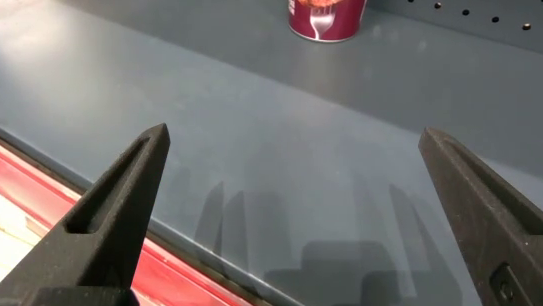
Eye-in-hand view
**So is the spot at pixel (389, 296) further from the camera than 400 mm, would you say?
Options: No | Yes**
No

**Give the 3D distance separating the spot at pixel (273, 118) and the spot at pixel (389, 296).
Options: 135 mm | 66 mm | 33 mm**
135 mm

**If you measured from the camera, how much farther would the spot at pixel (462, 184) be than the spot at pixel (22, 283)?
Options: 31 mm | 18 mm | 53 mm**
31 mm

